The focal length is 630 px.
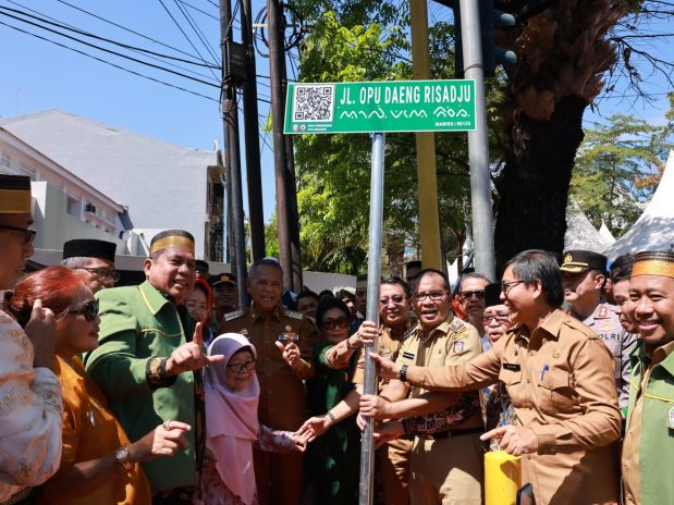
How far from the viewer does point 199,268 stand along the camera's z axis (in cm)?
648

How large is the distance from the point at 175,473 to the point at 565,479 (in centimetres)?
181

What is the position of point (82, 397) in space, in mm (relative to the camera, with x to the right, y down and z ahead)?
(-1046, 598, 2607)

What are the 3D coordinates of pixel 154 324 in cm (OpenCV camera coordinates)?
(-93, 37, 320)

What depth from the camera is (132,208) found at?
28067 millimetres

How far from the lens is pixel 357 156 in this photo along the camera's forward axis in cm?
1099

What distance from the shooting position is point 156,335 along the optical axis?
10.4ft

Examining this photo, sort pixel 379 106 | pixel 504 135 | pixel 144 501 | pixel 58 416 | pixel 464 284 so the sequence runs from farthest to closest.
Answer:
pixel 504 135 → pixel 464 284 → pixel 379 106 → pixel 144 501 → pixel 58 416

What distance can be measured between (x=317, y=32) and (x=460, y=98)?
25.4ft

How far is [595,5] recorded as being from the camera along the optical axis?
327 inches

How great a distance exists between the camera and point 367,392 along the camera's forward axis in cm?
321

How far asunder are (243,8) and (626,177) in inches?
1190

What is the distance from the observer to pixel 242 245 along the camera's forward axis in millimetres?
9751

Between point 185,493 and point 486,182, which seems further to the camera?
point 486,182

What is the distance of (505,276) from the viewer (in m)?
3.10

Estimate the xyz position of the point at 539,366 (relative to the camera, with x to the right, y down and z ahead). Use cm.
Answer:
(94, 53, 288)

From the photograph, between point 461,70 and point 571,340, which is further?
point 461,70

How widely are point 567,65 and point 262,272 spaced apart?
5.74 m

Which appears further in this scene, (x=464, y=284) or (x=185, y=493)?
(x=464, y=284)

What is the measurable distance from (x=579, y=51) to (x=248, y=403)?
6.89 metres

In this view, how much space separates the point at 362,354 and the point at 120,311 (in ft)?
5.97

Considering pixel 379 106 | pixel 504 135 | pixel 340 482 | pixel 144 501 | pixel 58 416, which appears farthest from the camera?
pixel 504 135

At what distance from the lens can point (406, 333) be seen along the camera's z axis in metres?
4.27
